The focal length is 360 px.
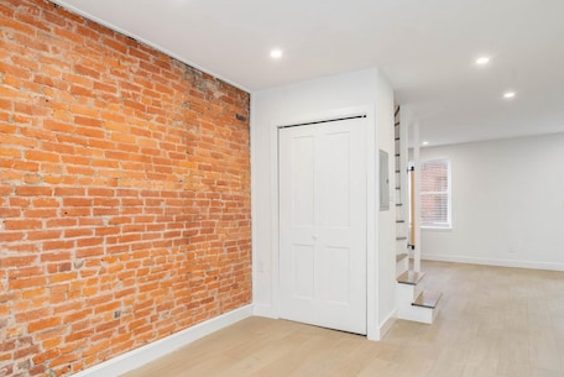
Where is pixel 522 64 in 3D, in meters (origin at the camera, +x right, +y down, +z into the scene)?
(2.28, -1.18, 3.84)

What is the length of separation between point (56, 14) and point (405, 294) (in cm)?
428

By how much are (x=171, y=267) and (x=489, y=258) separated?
7184 millimetres

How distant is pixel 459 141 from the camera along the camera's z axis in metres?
8.11

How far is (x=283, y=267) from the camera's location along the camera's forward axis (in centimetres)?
416

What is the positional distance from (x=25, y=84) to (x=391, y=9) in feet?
8.09

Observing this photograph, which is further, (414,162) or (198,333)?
(414,162)

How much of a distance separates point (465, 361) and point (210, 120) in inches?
124

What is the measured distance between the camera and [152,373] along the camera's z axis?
268 cm

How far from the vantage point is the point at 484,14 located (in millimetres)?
2793

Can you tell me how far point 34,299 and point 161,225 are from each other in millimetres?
1156

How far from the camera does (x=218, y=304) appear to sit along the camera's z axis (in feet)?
12.3

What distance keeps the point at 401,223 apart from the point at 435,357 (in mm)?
2349

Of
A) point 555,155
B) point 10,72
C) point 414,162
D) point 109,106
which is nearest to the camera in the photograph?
point 10,72

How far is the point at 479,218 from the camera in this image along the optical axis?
816cm

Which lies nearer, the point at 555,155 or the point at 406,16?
the point at 406,16

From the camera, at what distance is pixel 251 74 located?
380 cm

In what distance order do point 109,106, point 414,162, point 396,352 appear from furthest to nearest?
point 414,162
point 396,352
point 109,106

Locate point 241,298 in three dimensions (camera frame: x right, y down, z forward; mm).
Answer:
(-479, 1269, 4120)

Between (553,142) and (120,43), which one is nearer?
(120,43)

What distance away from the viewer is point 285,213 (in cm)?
416

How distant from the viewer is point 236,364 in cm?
294

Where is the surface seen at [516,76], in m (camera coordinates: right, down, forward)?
(2.41, -1.17, 4.16)
